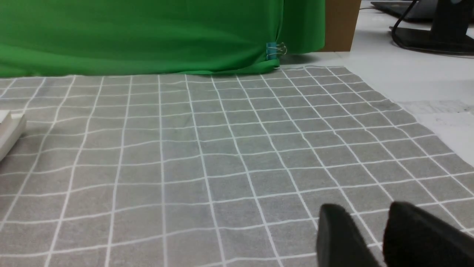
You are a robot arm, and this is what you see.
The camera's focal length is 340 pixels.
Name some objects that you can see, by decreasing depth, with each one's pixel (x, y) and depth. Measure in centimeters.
- black monitor stand: [447, 34], 74.1 cm
- brown cardboard box: [341, 16], 68.5 cm
- green cloth: [303, 30], 62.1 cm
- blue clip: [272, 53], 60.5 cm
- green cloth: [50, 37], 54.6 cm
- gray grid cloth: [167, 170], 36.3 cm

